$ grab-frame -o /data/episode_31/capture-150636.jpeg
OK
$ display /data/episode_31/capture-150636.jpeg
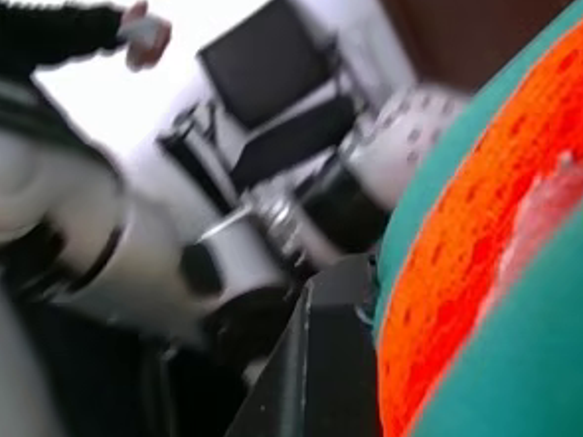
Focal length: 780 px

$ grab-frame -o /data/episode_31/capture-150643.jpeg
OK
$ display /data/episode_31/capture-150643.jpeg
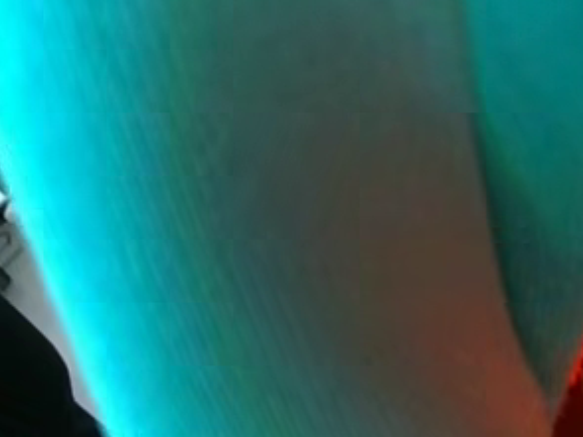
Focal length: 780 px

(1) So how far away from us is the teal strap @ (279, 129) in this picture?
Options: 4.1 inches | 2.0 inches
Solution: 2.0 inches
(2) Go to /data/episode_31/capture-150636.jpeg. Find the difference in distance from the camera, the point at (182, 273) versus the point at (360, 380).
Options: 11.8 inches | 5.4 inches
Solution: 11.8 inches
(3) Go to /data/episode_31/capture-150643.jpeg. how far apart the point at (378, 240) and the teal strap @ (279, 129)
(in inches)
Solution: 0.4 inches
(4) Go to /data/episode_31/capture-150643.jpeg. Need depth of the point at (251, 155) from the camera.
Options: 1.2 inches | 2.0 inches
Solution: 2.0 inches
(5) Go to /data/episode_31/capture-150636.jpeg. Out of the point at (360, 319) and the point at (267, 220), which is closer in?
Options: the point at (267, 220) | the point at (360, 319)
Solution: the point at (360, 319)
